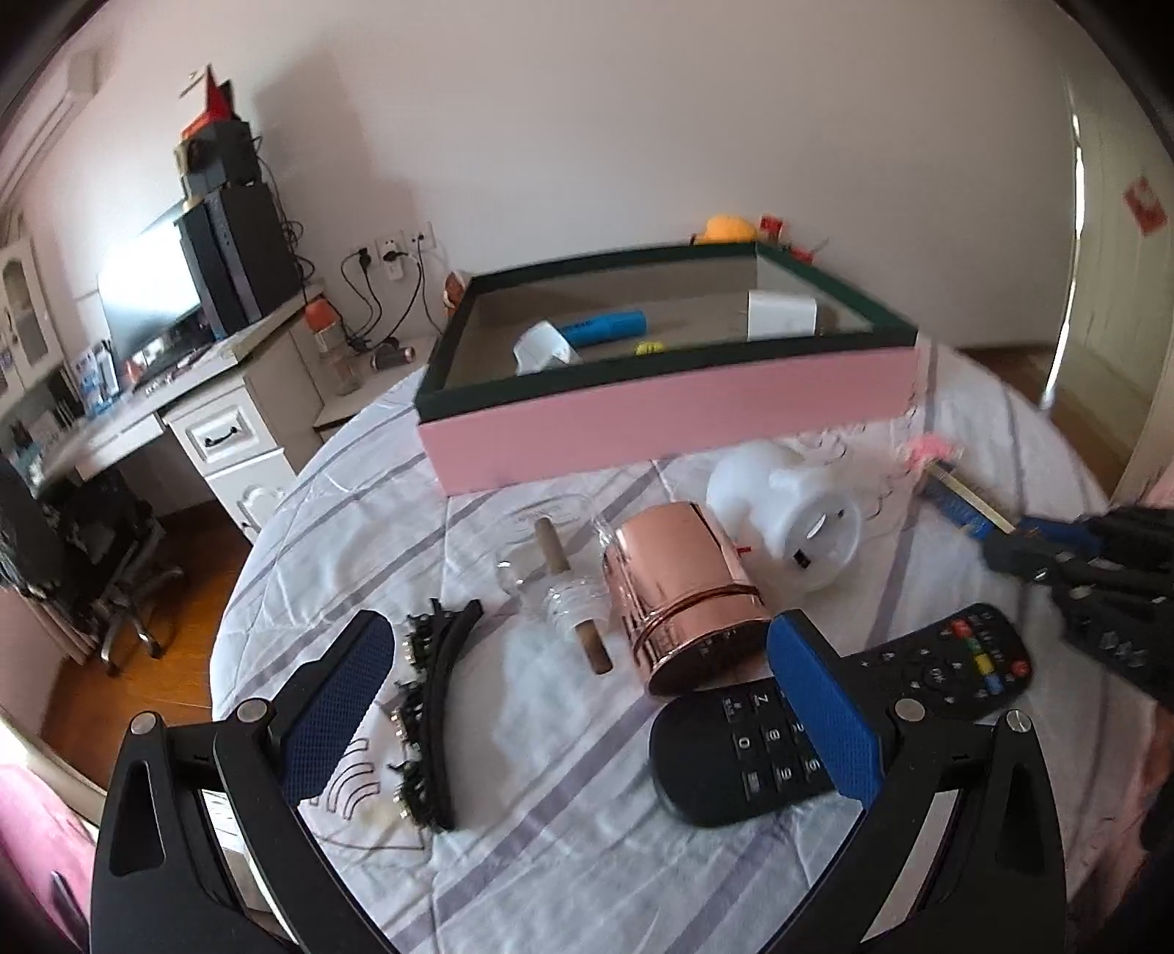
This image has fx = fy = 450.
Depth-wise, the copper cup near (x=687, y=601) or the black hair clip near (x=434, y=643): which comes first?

copper cup

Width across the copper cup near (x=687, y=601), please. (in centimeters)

4.0

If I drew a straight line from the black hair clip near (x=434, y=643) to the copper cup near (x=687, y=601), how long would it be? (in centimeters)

9.5

